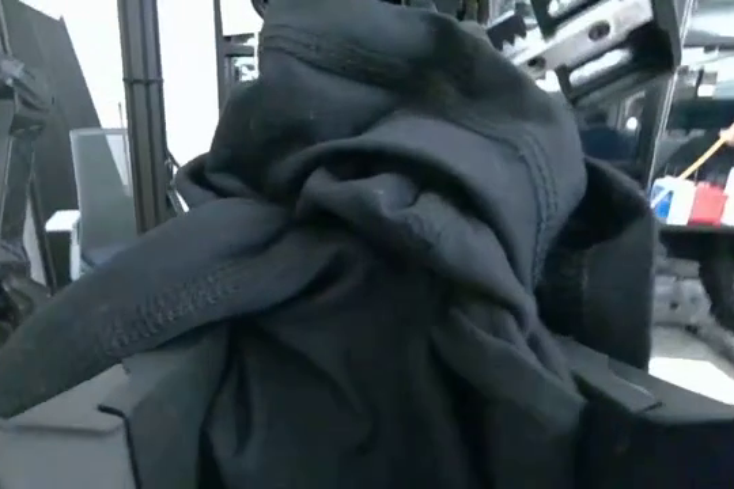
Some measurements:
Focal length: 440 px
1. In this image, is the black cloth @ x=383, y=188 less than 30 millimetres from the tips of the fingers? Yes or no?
no
